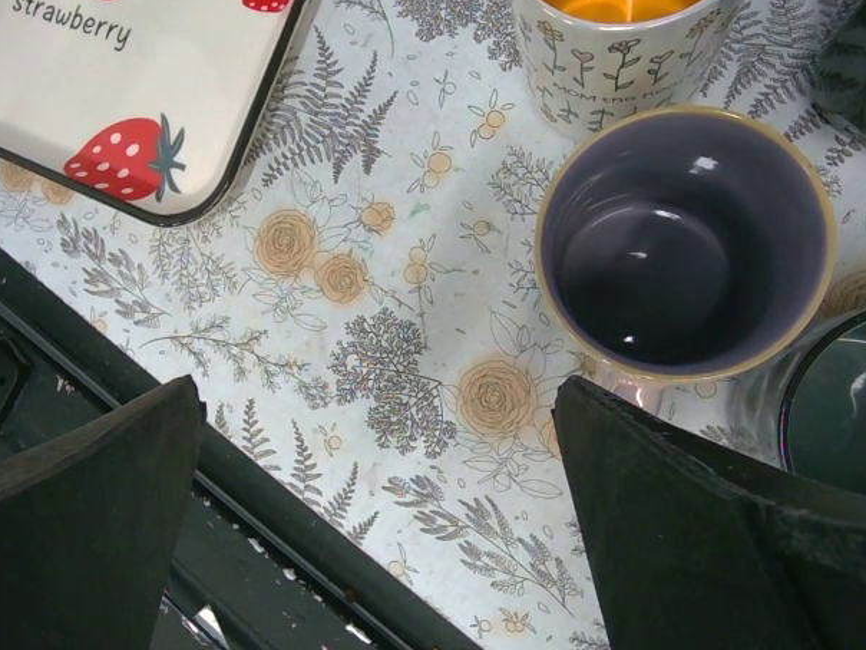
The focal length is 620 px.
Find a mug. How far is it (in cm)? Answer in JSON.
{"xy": [684, 227], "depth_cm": 28.9}
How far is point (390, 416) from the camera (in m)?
0.332
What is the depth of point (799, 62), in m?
0.286
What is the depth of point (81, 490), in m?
0.090
